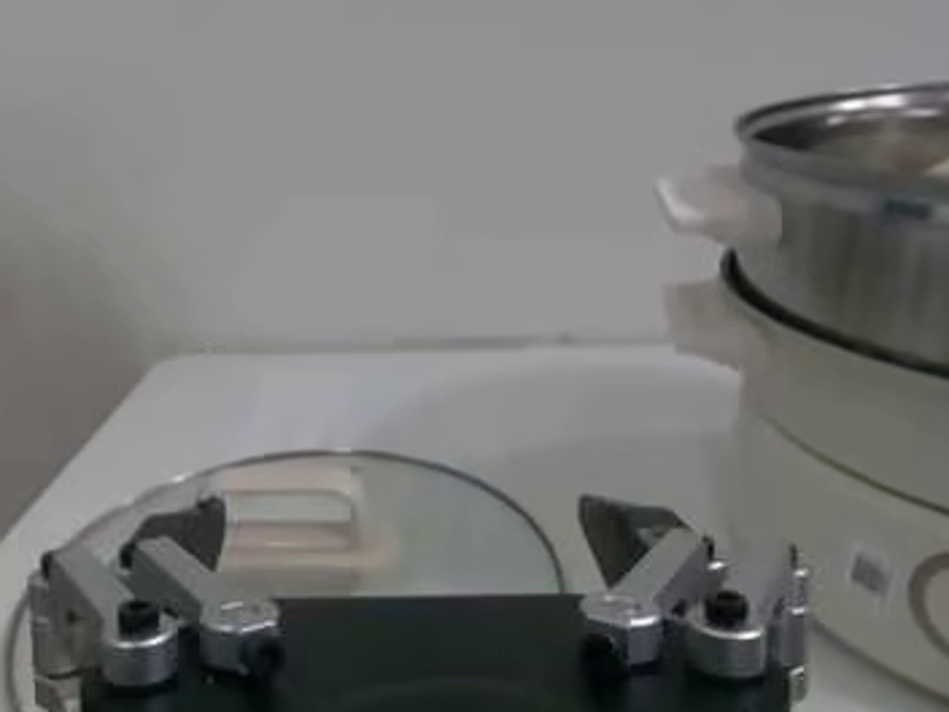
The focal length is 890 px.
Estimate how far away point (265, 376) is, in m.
0.74
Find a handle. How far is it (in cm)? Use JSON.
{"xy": [713, 206], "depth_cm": 38.2}
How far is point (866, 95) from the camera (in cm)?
48.9
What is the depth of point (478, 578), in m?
0.46
